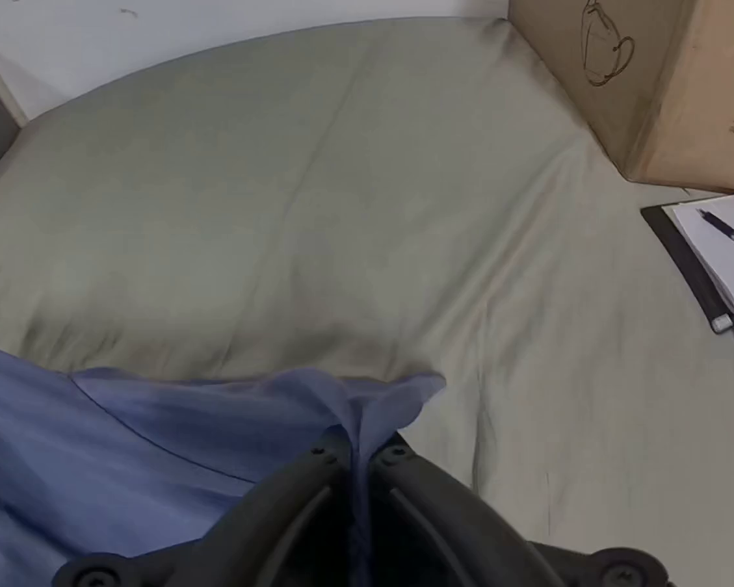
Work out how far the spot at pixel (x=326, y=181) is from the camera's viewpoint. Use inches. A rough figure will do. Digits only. 15
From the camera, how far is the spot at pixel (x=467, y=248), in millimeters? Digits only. 328
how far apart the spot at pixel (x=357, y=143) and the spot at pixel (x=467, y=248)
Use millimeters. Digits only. 201
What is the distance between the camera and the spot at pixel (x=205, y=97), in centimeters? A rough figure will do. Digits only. 56
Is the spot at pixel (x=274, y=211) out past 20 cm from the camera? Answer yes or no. Yes
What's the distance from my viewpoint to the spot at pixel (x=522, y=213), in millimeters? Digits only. 344
